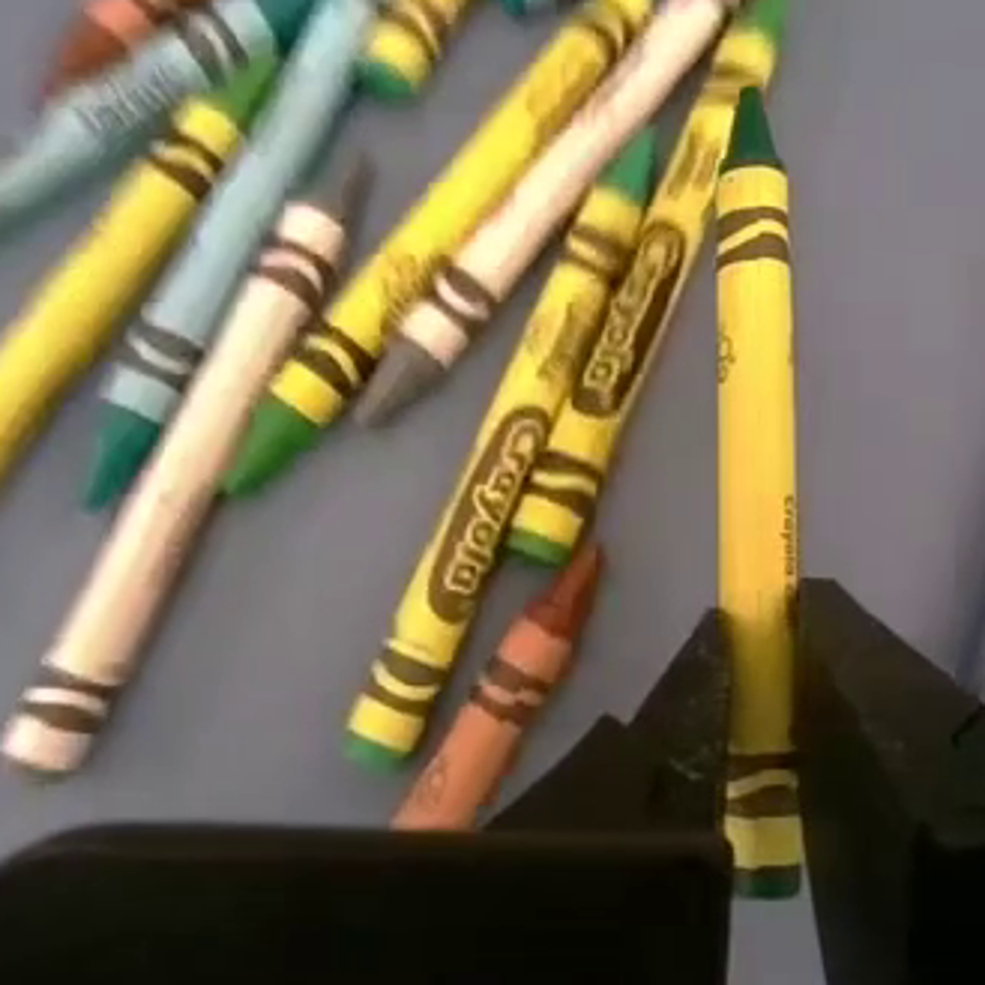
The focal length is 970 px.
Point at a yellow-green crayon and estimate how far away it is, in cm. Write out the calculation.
Position in the image: (435, 609)
Endpoints: (366, 766), (652, 133)
Span in pixels = √((652 − 366)² + (766 − 133)²) = 695 px
Real span ≈ 9.1 cm
Distance = focal length × real span / span in pixels = 970 × 9.1 / 695 = 12.7 cm
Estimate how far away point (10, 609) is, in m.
0.12
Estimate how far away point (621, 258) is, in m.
0.13
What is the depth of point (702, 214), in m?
0.13
